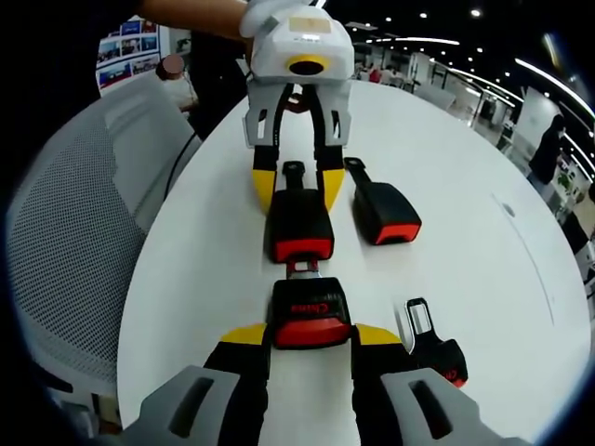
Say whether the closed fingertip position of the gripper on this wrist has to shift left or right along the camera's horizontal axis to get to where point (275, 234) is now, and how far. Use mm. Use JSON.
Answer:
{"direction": "left", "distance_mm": 27}

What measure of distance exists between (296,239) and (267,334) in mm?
82

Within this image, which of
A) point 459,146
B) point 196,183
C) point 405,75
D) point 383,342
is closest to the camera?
point 383,342

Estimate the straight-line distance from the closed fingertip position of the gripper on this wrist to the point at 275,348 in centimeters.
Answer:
3.9

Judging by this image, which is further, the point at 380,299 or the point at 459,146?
the point at 459,146

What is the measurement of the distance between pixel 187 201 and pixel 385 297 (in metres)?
0.260

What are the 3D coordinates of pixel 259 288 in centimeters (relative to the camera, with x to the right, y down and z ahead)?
(-3.8, 5.0, 16.2)

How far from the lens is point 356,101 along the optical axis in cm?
58.3

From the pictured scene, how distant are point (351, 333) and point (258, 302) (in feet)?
0.273

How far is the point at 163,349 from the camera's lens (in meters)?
0.115

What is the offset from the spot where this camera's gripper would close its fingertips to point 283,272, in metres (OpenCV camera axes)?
(-0.023, -0.024, 0.047)

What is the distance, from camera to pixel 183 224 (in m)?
0.205

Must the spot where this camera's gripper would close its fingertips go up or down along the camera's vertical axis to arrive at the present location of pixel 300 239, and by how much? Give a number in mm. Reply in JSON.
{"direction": "up", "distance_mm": 55}

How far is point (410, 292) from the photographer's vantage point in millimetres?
161

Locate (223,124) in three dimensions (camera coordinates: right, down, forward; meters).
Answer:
(-0.201, -0.267, 0.413)

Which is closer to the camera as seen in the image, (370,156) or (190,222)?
(190,222)

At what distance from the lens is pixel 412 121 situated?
503mm

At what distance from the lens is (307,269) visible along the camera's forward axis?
160 mm

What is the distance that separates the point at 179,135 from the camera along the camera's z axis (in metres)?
0.292

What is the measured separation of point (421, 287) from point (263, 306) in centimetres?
14.9

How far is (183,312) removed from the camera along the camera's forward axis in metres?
0.141

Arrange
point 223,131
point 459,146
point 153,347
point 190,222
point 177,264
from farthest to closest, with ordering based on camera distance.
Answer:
point 459,146
point 223,131
point 190,222
point 177,264
point 153,347

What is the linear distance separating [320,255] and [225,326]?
0.331ft

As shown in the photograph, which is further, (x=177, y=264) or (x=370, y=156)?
(x=370, y=156)

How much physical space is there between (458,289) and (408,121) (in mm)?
556

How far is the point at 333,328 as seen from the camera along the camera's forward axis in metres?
0.110

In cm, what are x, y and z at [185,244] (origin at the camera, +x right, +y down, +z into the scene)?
(-12.9, 1.6, 18.7)
